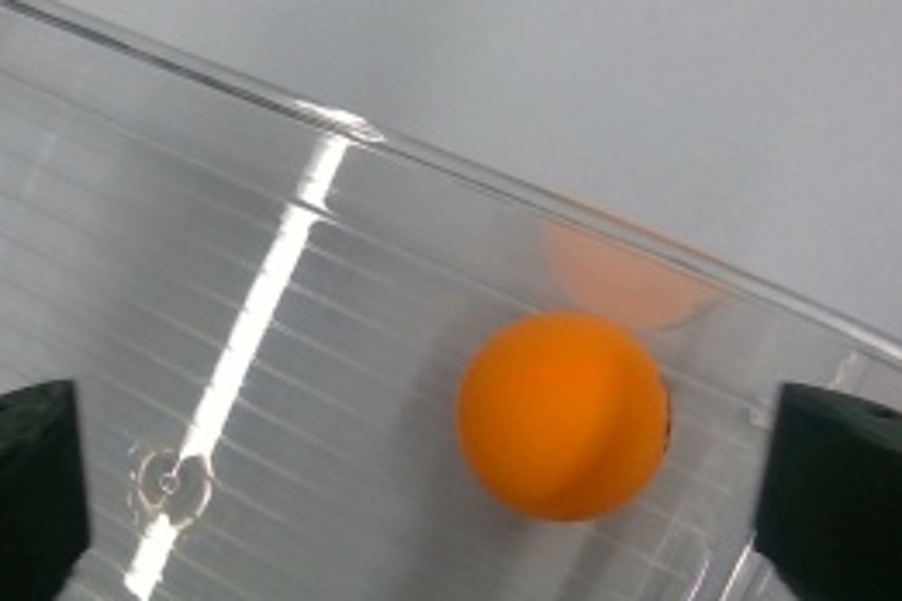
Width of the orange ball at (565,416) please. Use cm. 3.8
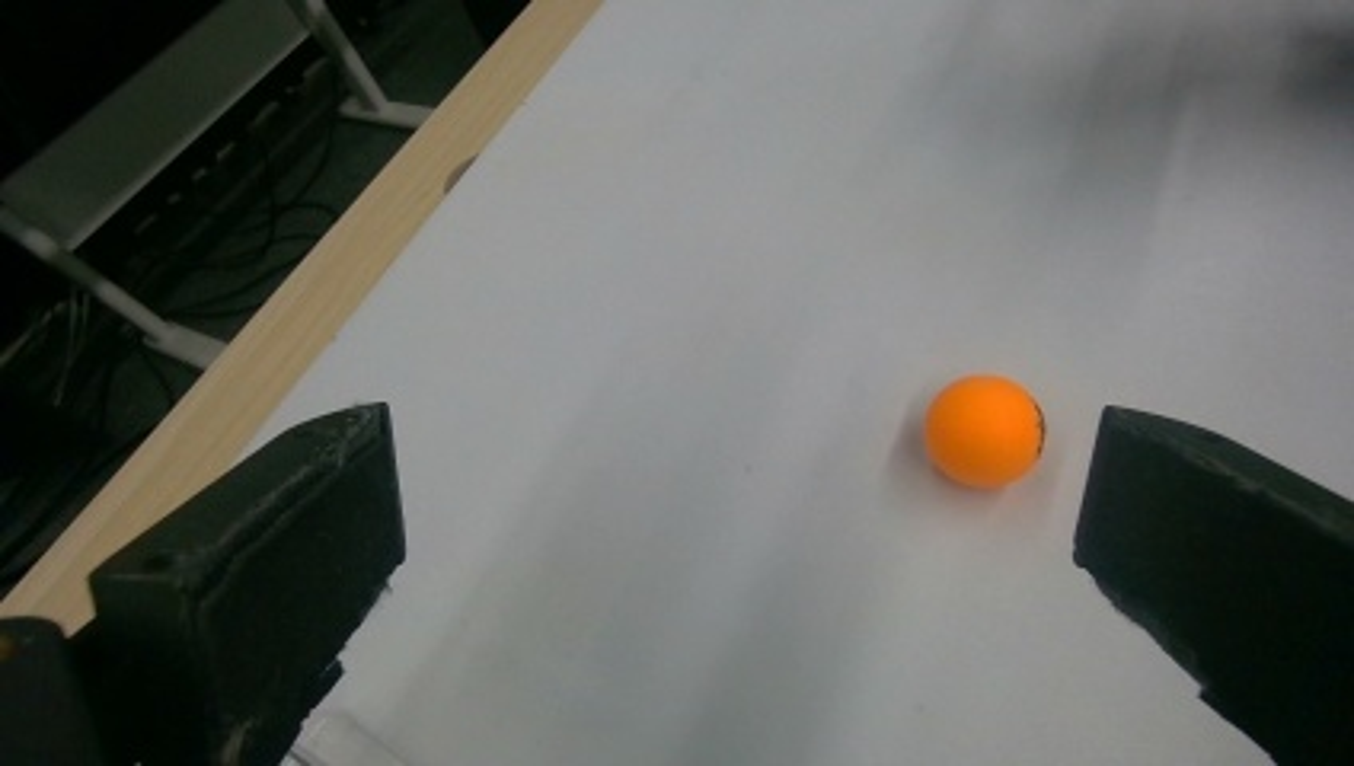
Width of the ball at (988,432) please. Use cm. 3.9
